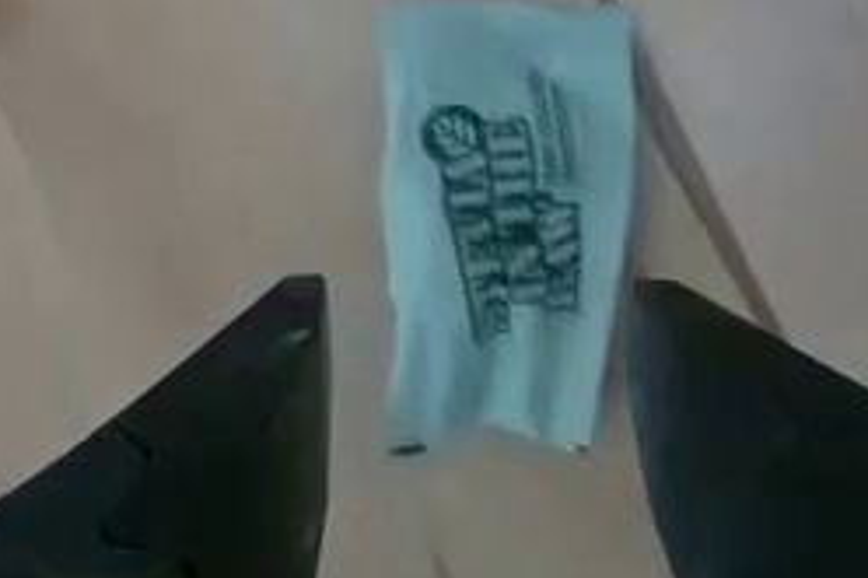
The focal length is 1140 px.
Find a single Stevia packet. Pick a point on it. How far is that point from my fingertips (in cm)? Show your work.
Where the fingertips would meet: pixel (486, 329), depth ≈ 11.0 cm
Single Stevia packet: pixel (502, 218), depth ≈ 15.0 cm
Ahead = object depth − fingertip depth = 15.0 − 11.0 = 4.0 cm
Right of the fingertips ≈ 0.6 cm
Down from the fingertips ≈ -0.7 cm
Straight-line distance = √(ahead² + right² + down²) = √(4.0² + 0.6² + (-0.7)²) = 4.1 cm
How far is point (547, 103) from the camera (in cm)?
15.3
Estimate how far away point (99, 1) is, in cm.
16.7
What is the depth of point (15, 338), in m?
0.17
